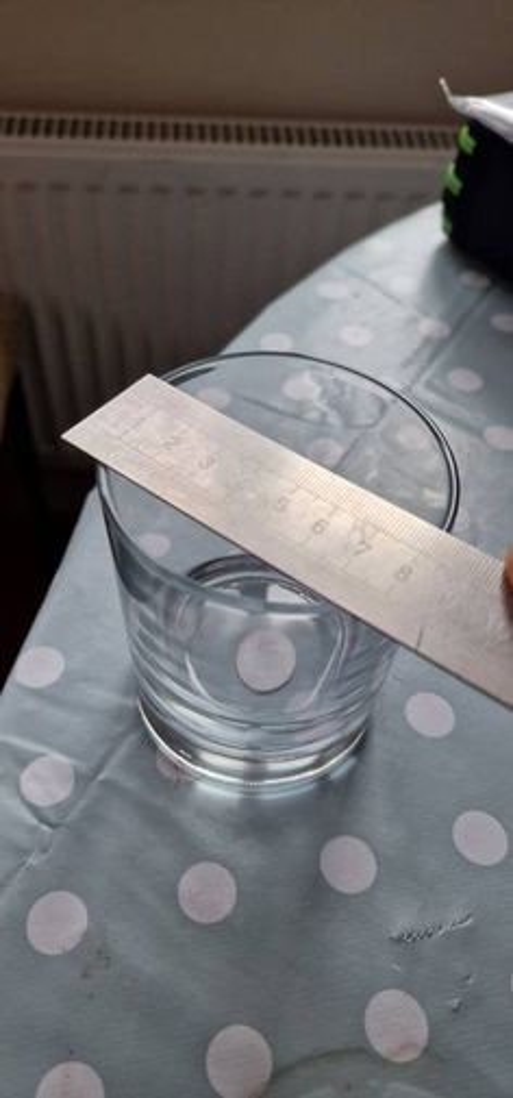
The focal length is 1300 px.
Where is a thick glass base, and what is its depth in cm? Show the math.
Position in the image: (248, 762)
Opposite edges: (157, 746), (342, 764)
Apparent size = sqrt((342 - 157)**2 + (764 - 746)**2) = 186 px
Real size ~ 4.7 cm
Depth = focal length * real size / apparent size = 1300 * 4.7 / 186 = 32.8 cm
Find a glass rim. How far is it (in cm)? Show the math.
Position in the image: (248, 599)
Opposite edges: (131, 542), (431, 420)
Apparent size = sqrt((431 - 131)**2 + (542 - 420)**2) = 324 px
Real size ~ 7.1 cm
Depth = focal length * real size / apparent size = 1300 * 7.1 / 324 = 28.5 cm
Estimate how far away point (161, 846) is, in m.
0.32
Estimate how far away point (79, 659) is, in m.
0.35
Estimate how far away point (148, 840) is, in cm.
31.7
